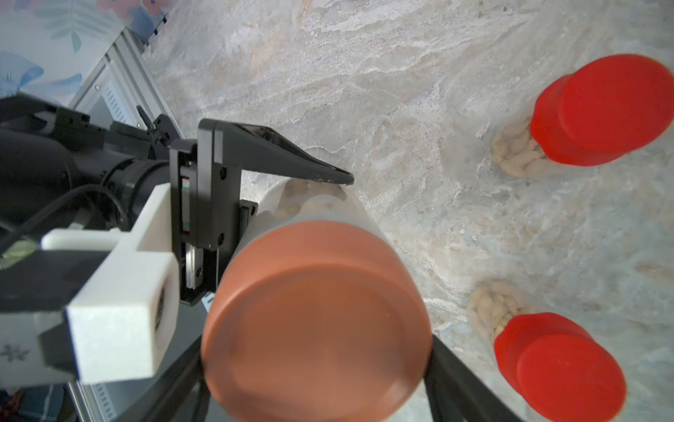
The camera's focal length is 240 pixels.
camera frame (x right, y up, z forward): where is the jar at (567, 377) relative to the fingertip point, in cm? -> [18.1, -6.3, 7.9]
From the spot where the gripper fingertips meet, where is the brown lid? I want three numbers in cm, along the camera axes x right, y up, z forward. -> [-0.2, 1.1, -1.6]
